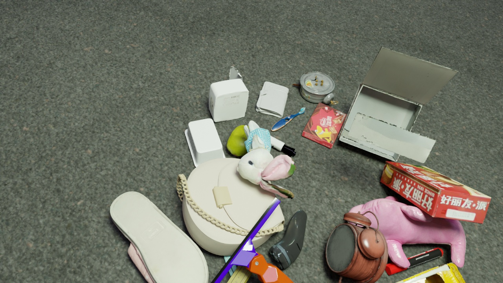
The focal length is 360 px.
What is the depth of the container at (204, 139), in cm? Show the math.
Edge pixels: (197, 120), (210, 160)
Physical size across the line of sight ≈ 10.7 cm
Apparent size = √((210 - 197)² + (160 - 120)²) = 42 px
Distance = focal length × physical size / apparent size = 360 × 10.7 / 42 = 91.7 cm
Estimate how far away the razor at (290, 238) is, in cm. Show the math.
Edge pixels: (306, 213), (273, 261)
Physical size across the line of sight ≈ 12.8 cm
Apparent size = √((306 - 273)² + (261 - 213)²) = 58 px
Distance = focal length × physical size / apparent size = 360 × 12.8 / 58 = 79.4 cm
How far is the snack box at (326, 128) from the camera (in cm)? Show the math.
Edge pixels: (331, 107), (315, 142)
Physical size across the line of sight ≈ 10.9 cm
Apparent size = √((331 - 315)² + (142 - 107)²) = 38 px
Distance = focal length × physical size / apparent size = 360 × 10.9 / 38 = 103.3 cm
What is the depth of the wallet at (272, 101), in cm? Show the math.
Edge pixels: (275, 83), (268, 114)
Physical size across the line of sight ≈ 9.3 cm
Apparent size = √((275 - 268)² + (114 - 83)²) = 32 px
Distance = focal length × physical size / apparent size = 360 × 9.3 / 32 = 104.6 cm
